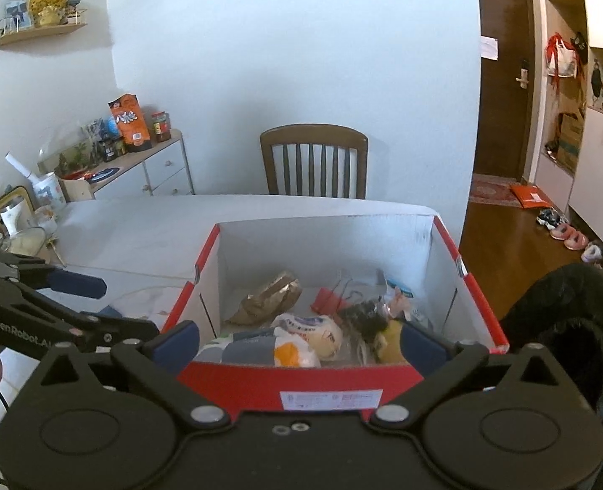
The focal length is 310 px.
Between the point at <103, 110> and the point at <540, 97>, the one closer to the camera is the point at <103, 110>.
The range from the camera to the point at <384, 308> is 0.3 meters.
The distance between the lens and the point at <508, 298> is 1.4 meters.
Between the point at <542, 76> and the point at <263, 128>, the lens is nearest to the point at <263, 128>.
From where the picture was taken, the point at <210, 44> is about 1.1 meters away.
